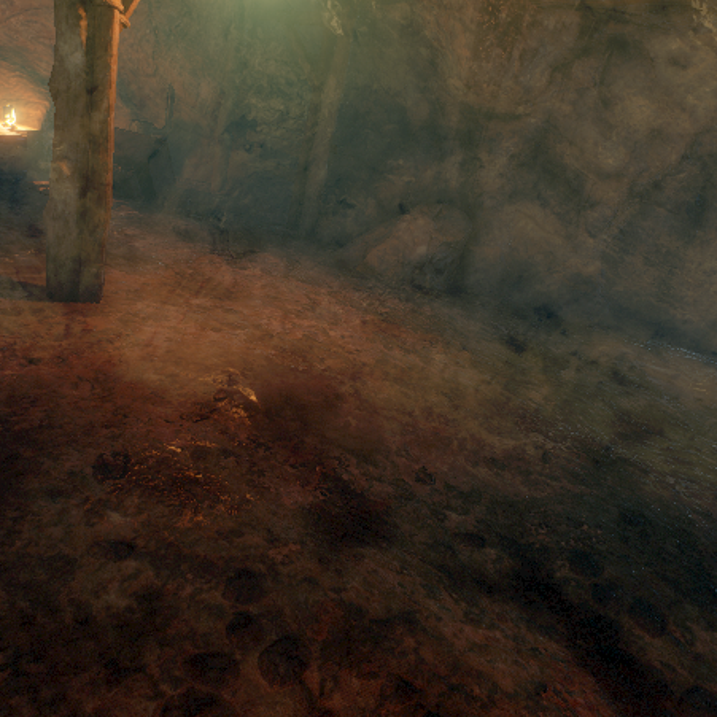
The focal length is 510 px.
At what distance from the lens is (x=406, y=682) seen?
2.47 metres

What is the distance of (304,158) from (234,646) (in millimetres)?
9398

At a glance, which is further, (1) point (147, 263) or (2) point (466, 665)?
(1) point (147, 263)

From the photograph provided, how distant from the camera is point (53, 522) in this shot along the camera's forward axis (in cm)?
284

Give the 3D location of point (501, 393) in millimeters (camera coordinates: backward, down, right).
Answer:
(-5582, 352, 1550)

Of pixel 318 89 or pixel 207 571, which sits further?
pixel 318 89

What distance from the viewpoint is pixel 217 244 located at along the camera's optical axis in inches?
340

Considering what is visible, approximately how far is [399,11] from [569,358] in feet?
21.9

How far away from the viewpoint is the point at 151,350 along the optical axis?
4.72 meters

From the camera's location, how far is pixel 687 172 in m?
9.26

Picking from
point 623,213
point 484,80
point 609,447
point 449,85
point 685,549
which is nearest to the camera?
point 685,549

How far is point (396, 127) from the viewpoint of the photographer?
11.0 meters

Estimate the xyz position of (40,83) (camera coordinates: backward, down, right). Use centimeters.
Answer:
(-1125, -644, -742)

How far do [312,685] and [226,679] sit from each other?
37 cm

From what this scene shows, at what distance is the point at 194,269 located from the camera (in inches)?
276

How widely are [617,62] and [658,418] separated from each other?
20.3ft

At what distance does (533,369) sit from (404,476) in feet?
10.6

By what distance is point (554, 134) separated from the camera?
353 inches

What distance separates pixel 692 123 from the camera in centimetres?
842

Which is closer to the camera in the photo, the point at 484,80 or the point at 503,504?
the point at 503,504

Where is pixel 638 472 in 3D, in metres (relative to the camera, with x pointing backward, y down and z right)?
(-4.64, 0.99, 2.48)

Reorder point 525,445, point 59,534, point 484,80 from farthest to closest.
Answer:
point 484,80 → point 525,445 → point 59,534

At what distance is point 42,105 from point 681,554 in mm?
13837
